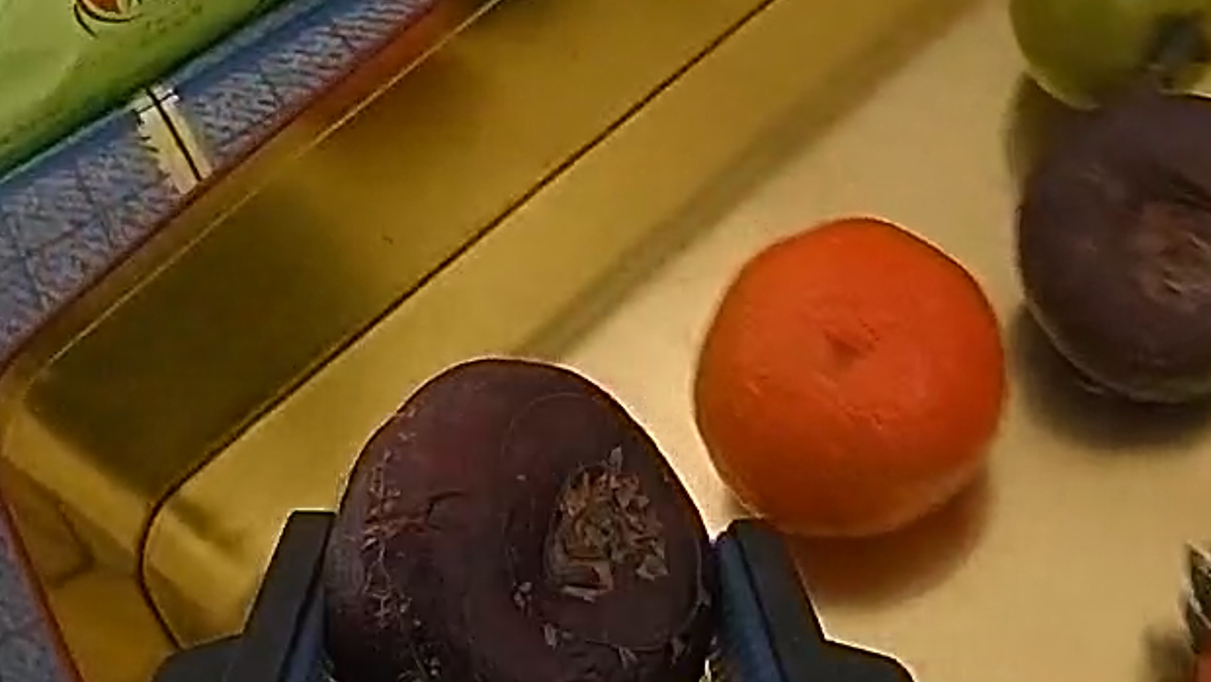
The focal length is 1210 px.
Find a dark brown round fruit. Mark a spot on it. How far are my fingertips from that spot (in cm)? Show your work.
Where the fingertips would meet: pixel (536, 566), depth ≈ 12.9 cm
Dark brown round fruit: pixel (516, 589), depth ≈ 10.1 cm
Forward = object depth - fingertip depth = 10.1 - 12.9 = -2.8 cm
Right of the fingertips ≈ -0.2 cm
Down from the fingertips ≈ -0.6 cm
Total distance = √(forward² + right² + down²) = √((-2.8)² + (-0.2)² + (-0.6)²) = 2.9 cm
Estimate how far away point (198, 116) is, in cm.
22.6
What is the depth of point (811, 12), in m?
0.22
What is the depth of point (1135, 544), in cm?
14.7
